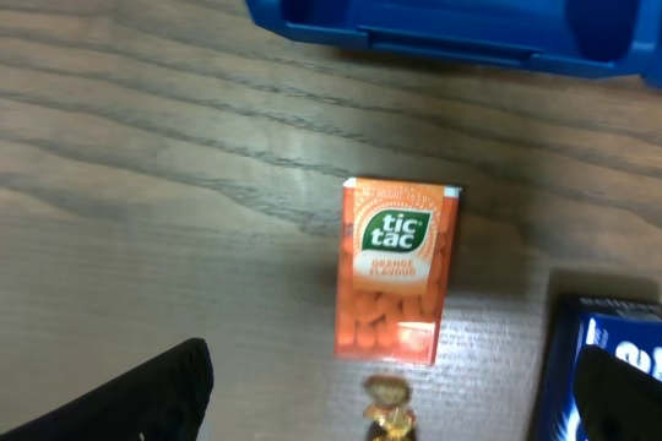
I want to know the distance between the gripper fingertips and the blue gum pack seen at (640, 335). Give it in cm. 8.8 centimeters away.
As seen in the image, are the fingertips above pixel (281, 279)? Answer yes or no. No.
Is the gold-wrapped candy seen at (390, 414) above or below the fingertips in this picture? The gold-wrapped candy seen at (390, 414) appears below the fingertips in the picture.
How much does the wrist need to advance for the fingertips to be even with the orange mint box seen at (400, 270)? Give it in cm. 4.4 centimeters or so.
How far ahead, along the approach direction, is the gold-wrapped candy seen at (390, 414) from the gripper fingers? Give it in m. Still 0.031 meters.
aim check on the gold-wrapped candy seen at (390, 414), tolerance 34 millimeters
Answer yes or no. no
